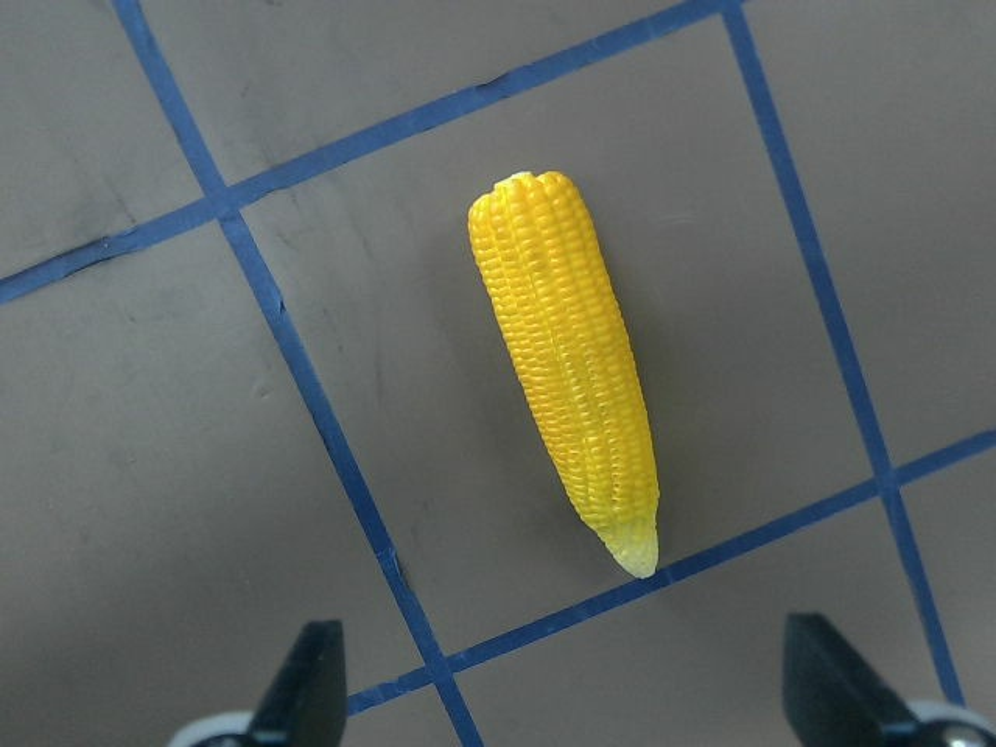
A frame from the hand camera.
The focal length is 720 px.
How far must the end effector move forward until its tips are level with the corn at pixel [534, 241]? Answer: Along the tool axis, the corn sits beyond the tool tip by 0.131m.
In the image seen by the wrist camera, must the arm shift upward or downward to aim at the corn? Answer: From the wrist cam's viewpoint, getting the tool on the corn means going up.
